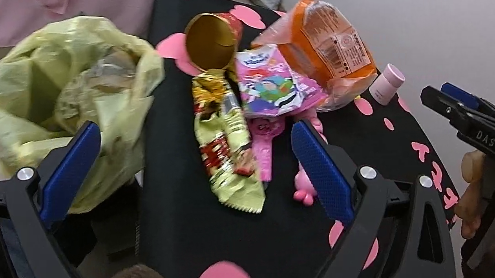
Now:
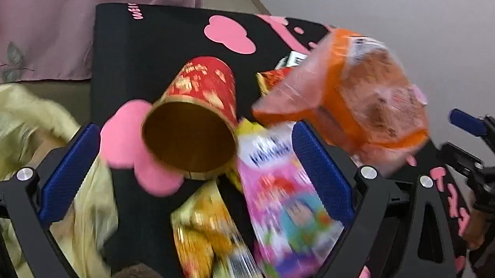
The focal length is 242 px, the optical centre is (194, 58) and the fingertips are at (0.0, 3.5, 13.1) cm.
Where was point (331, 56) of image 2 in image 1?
[296, 9]
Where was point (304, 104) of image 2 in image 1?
[281, 40]
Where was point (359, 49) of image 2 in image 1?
[314, 5]
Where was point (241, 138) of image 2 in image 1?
[240, 53]
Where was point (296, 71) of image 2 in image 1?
[278, 21]
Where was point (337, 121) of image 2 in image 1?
[305, 55]
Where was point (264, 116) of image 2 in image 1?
[256, 46]
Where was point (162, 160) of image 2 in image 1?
[193, 58]
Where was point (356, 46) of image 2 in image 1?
[313, 4]
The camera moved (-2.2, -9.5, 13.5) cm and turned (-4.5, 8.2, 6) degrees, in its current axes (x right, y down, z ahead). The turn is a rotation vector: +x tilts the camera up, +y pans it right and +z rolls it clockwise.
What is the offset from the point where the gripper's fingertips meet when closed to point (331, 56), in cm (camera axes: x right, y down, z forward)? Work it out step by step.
In image 1: (296, 9)
Lens distortion: large, but it mostly cancels out here
With the camera's turn undone = (296, 9) rotated by (4.5, -8.2, -6) degrees = (253, -17)
Disparity in x = 253 - 331 = -78 px
Pixels from centre = 253 - 194 = 59 px
Depth = (focal length * move right - pixels from centre * move ahead) / disparity = (242 * (-2.2) - 59 * 13.5) / (-78) = (-532.4 - 796.5) / (-78) = -1328.9 / (-78) = 17.0 cm
Right of the camera: about 10.8 cm
Down from the camera: about -0.2 cm
From the fingertips = (right, down, depth) - fingertips = (10.8, -0.2, 17.0) - (0.0, 3.5, 13.1) = (10.8, -3.7, 3.9) cm
Would the fingertips close on that exact spot? no
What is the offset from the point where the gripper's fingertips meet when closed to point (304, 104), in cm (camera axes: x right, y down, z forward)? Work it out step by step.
In image 1: (281, 40)
Lens distortion: too large to triangulate
Depth: about 17.6 cm
Right of the camera: about 8.7 cm
Down from the camera: about 3.7 cm
From the fingertips = (right, down, depth) - fingertips = (8.7, 3.7, 17.6) - (0.0, 3.5, 13.1) = (8.7, 0.2, 4.5) cm
Would the fingertips close on that exact spot? no
